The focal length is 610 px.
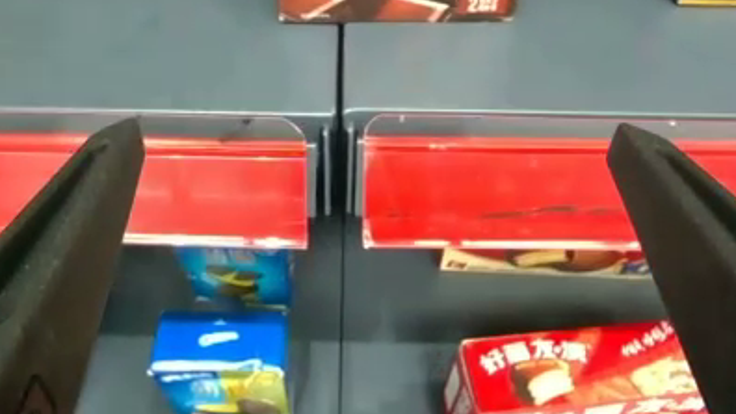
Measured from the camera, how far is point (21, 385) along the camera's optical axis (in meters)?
0.072

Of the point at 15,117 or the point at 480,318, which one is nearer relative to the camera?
the point at 15,117

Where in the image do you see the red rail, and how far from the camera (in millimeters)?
(173, 179), 209 millimeters

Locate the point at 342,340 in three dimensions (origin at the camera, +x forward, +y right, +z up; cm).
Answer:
(60.1, -2.6, -12.9)

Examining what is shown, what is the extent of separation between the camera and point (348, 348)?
0.596 m

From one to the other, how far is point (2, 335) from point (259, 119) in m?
0.140

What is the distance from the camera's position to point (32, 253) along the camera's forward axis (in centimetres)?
8.5

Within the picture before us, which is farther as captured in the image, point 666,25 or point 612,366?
point 612,366

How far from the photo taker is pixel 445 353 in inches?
23.50

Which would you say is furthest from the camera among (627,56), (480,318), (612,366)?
(480,318)

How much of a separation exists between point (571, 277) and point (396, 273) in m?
0.181

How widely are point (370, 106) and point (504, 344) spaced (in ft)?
1.070

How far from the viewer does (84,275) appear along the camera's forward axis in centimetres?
9.2

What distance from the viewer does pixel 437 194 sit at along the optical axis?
21.4 cm

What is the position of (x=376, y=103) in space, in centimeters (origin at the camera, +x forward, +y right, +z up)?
(21.1, 0.3, 3.7)

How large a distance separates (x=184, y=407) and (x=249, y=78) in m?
0.373

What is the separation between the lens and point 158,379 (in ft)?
1.489

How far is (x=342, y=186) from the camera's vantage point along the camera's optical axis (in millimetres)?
226
